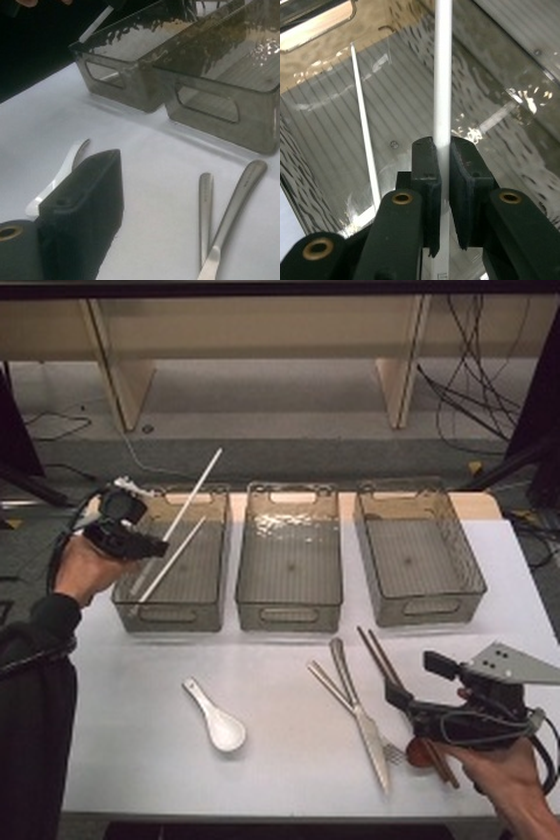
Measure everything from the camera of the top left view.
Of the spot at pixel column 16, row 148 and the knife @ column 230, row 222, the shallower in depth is the knife @ column 230, row 222.
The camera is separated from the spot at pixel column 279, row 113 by 25.4 cm.
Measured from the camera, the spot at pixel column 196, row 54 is 37.6 cm away.
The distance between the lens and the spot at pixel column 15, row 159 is 41.5 cm.
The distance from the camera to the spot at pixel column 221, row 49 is 40.6 cm.
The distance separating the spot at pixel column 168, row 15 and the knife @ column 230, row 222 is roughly 45.2 cm.
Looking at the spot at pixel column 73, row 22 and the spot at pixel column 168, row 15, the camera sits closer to the spot at pixel column 168, row 15.
